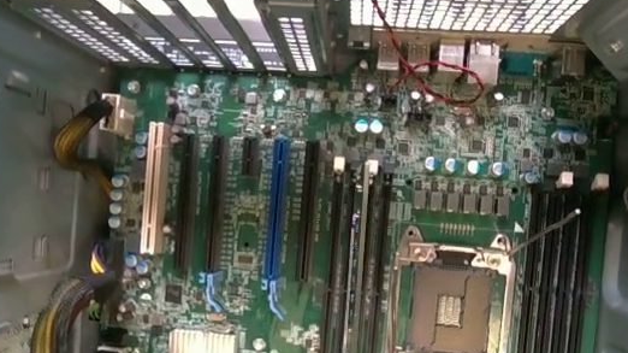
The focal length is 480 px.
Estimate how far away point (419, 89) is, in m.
0.30
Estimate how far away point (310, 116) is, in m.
0.31
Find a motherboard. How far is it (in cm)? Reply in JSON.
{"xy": [298, 219], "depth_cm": 31.2}
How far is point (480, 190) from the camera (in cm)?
30.0
